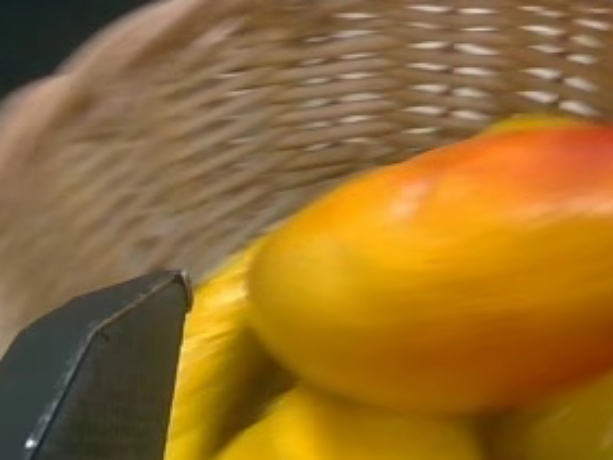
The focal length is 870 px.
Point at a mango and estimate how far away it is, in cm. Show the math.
Position in the image: (474, 275)
Endpoints: (460, 145), (546, 392)
Apparent size = √((546 − 460)² + (392 − 145)²) = 262 px
Real size ≈ 5.0 cm
Depth = focal length × real size / apparent size = 870 × 5.0 / 262 = 16.6 cm
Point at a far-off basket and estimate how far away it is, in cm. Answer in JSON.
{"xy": [319, 66], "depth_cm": 22.1}
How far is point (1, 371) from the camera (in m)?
0.072
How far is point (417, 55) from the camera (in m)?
0.221
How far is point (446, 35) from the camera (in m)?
0.217
